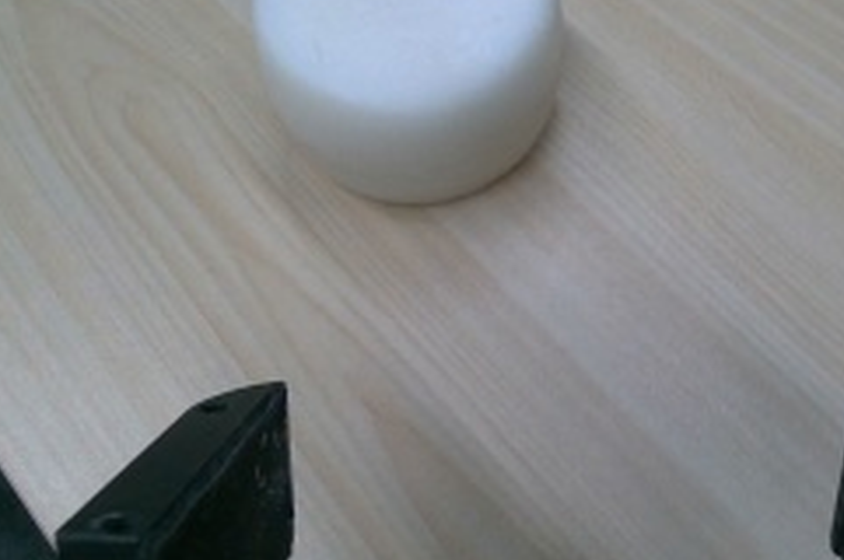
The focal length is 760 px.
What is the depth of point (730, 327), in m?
0.17
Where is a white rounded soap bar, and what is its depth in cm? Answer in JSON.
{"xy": [411, 36], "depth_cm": 14.8}
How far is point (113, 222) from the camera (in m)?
0.18
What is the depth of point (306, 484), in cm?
15.8
